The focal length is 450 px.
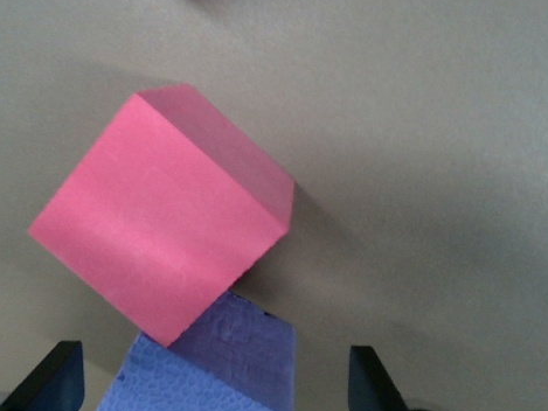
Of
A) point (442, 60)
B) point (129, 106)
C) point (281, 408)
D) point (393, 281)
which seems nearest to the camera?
point (129, 106)

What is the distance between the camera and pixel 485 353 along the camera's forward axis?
20.4cm

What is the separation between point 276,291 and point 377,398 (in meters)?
0.088

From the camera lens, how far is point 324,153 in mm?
185

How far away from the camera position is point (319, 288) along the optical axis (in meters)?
0.202

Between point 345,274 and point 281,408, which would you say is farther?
point 345,274

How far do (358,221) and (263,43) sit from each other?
0.267 feet

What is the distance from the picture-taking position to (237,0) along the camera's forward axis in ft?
0.562

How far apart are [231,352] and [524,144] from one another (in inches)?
5.35

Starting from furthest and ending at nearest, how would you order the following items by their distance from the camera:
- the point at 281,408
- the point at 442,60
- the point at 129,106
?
the point at 442,60 > the point at 281,408 > the point at 129,106

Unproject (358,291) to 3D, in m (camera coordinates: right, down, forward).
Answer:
(0.036, 0.037, 0.201)

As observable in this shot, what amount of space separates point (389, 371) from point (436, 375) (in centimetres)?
2.1

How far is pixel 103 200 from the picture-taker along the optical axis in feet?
0.441

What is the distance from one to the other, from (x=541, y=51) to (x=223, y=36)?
118 millimetres

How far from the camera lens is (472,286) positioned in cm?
19.6

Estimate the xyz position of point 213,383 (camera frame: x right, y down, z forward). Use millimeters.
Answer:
(-20, 58, 147)

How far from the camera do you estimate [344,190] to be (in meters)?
0.188

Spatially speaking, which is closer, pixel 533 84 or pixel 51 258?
pixel 533 84

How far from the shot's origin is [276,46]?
6.88 inches

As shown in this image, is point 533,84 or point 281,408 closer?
point 281,408

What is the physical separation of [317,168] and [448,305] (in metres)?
0.082

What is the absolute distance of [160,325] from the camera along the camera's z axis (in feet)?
0.471

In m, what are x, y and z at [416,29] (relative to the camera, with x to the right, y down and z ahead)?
(0.053, -0.065, 0.170)
